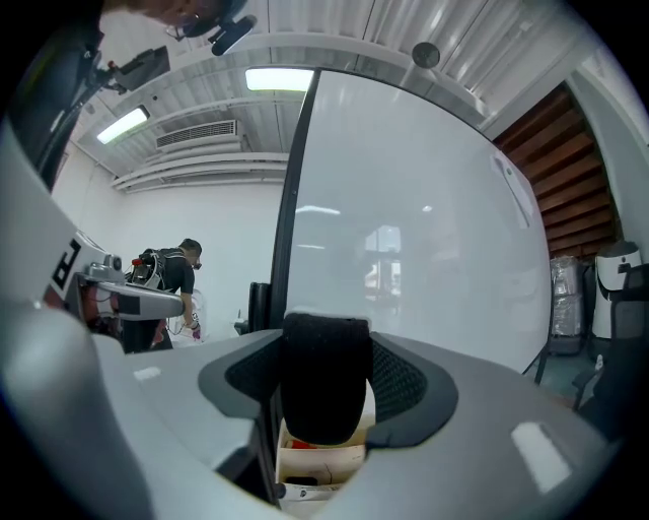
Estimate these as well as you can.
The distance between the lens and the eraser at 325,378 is 0.092 m.
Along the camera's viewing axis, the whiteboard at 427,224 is 0.213 m out.
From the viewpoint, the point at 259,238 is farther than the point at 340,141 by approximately 1.761 m.
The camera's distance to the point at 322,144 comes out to 0.207 m.
